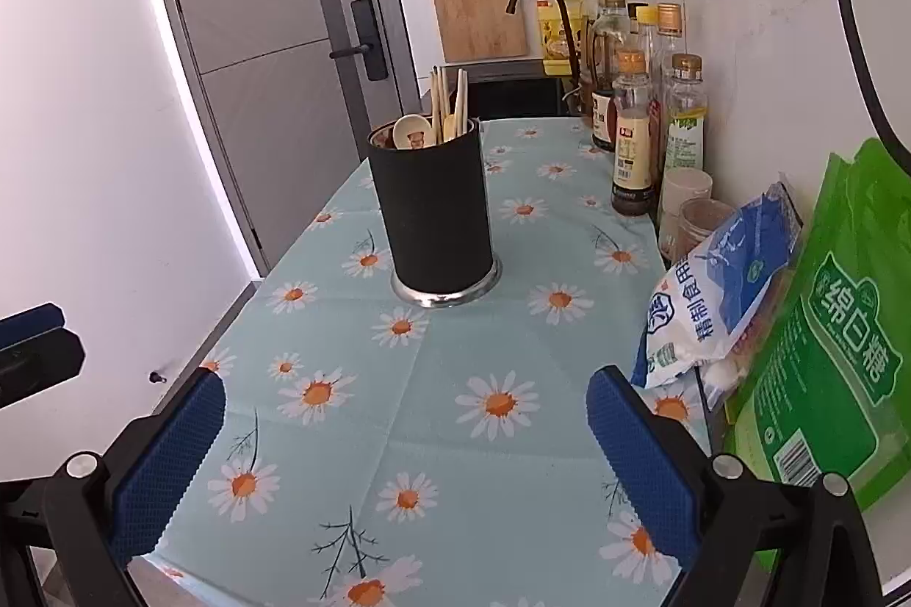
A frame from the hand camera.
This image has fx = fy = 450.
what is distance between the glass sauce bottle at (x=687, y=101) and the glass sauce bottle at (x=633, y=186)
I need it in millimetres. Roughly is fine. A straight line from the glass sauce bottle at (x=687, y=101) to the glass sauce bottle at (x=633, y=186) would be 136 millimeters long.
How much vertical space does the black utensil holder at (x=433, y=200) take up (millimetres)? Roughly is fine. In this pose, the height of the black utensil holder at (x=433, y=200) is 150 millimeters.
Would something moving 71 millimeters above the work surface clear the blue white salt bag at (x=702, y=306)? no
